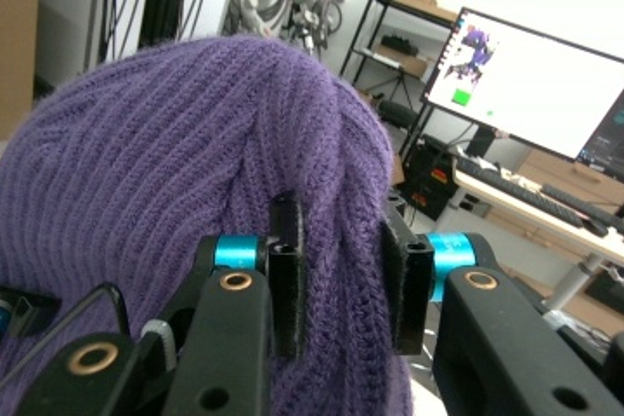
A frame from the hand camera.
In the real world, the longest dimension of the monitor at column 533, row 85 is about 0.61 m.
